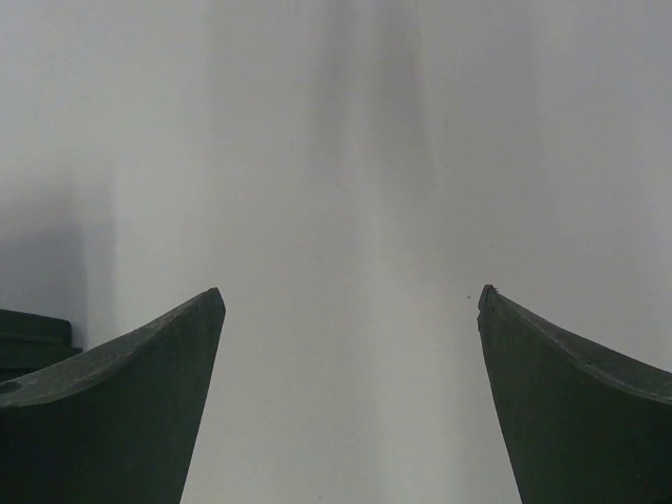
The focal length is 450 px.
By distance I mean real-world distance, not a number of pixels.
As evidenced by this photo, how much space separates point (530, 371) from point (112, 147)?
32.4cm

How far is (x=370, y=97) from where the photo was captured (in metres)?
0.31

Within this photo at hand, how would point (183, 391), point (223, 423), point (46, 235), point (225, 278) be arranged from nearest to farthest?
point (183, 391) → point (223, 423) → point (225, 278) → point (46, 235)

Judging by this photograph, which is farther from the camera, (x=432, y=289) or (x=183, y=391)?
(x=432, y=289)

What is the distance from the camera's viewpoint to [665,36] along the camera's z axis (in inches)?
11.69

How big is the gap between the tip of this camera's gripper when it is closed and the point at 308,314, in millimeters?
135

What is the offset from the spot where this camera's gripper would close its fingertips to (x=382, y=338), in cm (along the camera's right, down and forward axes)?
(2.4, 3.5, 12.1)

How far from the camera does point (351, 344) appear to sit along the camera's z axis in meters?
0.27

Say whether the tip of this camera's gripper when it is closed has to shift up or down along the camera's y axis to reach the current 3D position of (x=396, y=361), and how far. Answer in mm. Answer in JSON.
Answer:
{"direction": "down", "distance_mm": 48}

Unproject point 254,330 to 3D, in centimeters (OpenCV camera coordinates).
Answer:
(-5.0, 4.8, 28.2)

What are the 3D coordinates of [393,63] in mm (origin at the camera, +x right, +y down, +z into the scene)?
(41, -133, 318)

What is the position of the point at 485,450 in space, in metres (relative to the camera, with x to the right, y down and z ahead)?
(0.083, 0.111, 0.247)

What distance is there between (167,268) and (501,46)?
0.27 meters

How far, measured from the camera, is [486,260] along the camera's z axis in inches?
10.78

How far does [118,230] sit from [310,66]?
0.580ft

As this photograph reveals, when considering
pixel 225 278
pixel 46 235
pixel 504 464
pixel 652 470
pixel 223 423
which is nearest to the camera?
pixel 652 470

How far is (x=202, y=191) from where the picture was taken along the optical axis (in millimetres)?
312

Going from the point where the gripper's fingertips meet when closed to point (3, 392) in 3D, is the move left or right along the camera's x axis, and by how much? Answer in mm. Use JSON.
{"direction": "left", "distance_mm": 59}

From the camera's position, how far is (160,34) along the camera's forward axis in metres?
0.35

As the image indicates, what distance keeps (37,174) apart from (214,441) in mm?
231

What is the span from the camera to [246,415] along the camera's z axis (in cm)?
27.0

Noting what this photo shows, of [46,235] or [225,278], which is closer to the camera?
[225,278]

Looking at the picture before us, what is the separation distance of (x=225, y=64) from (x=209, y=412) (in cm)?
24.3

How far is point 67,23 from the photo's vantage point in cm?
36.7

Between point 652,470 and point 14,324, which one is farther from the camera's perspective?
point 14,324

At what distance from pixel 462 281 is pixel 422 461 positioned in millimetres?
105

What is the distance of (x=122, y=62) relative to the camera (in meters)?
0.35
